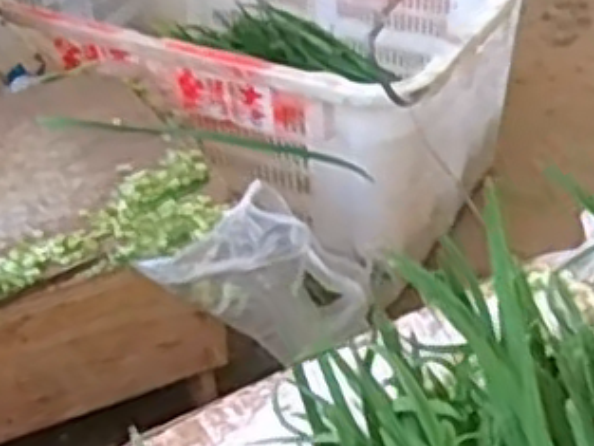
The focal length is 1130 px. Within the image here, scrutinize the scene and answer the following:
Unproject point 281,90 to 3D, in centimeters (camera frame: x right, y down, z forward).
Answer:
(-1.7, -14.9, 125.9)

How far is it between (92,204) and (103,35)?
0.305 m

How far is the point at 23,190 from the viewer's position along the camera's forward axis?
1.159 metres

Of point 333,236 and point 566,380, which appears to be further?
point 333,236

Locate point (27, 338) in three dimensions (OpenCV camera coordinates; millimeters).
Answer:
(-256, 110, 1063)

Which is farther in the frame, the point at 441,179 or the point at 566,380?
the point at 441,179

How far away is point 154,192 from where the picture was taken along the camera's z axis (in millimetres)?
1123

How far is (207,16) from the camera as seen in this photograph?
1.808m

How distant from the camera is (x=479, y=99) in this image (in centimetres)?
144.4

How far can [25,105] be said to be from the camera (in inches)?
50.79

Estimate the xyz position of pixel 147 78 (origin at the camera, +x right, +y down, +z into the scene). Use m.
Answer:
(-0.177, -0.171, 1.320)

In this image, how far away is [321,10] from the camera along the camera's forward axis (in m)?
1.722

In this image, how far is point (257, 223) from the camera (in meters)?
1.095

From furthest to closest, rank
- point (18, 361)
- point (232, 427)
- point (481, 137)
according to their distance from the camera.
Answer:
point (481, 137) → point (18, 361) → point (232, 427)

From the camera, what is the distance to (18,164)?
1194 mm

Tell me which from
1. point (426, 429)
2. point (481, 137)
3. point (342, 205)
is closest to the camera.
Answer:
point (426, 429)

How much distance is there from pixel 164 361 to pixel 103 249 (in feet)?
0.485

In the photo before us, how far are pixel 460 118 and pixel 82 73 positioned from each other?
1.560ft

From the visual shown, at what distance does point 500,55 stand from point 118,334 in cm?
62.9

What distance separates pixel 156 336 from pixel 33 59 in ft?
1.385

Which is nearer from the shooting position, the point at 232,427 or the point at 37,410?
the point at 232,427

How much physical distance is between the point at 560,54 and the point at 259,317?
103.3 cm

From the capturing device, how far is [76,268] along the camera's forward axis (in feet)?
3.456
